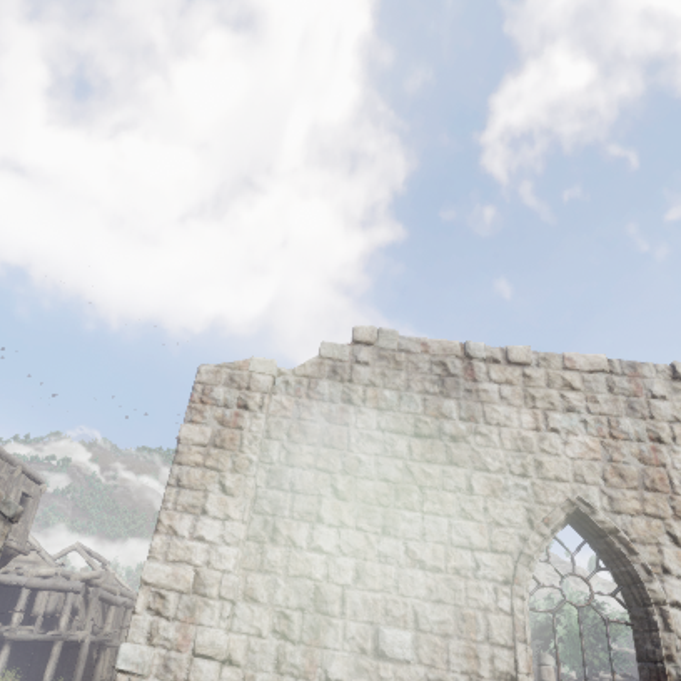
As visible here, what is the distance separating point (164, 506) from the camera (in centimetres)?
754

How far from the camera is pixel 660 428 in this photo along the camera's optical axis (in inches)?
359

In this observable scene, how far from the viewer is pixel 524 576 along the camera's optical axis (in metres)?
7.73

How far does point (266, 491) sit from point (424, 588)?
2.71 m

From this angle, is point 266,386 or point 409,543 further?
point 266,386

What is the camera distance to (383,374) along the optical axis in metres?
9.48

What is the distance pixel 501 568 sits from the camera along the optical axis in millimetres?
7742

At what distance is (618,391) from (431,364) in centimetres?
314

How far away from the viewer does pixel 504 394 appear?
9382 mm

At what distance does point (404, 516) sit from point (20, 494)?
64.5 ft

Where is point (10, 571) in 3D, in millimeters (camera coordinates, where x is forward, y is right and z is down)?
(24711, -16626, 11739)

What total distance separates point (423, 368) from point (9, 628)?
24571 mm

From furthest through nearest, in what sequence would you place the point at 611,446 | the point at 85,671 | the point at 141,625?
the point at 85,671
the point at 611,446
the point at 141,625

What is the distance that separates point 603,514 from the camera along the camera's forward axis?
8193mm

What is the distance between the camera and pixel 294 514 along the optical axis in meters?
7.91

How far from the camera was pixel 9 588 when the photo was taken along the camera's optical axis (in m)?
26.1

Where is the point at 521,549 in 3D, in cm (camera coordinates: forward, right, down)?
(789, 265, 313)

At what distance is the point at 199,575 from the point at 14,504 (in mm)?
4600

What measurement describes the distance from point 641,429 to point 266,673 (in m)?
6.98

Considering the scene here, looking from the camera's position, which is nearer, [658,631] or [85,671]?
[658,631]

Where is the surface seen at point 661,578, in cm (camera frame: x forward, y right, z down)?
(774, 454, 343)

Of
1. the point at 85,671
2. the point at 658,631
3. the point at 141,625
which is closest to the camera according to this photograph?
the point at 141,625

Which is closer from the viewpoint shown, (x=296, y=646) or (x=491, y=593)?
(x=296, y=646)
